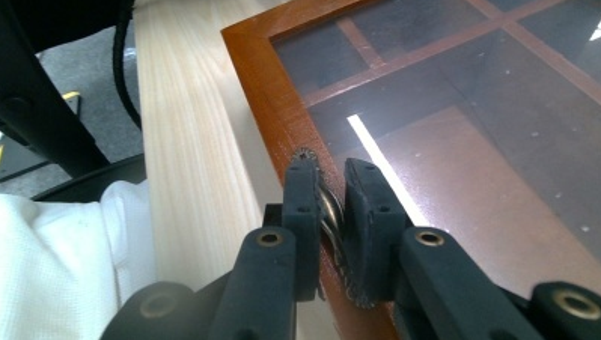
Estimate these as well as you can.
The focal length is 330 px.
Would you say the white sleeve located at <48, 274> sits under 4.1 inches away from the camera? No
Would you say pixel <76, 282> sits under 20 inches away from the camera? Yes
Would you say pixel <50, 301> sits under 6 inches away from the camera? No
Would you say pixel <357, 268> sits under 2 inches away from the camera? No
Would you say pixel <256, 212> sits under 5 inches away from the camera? No
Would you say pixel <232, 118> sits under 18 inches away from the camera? Yes
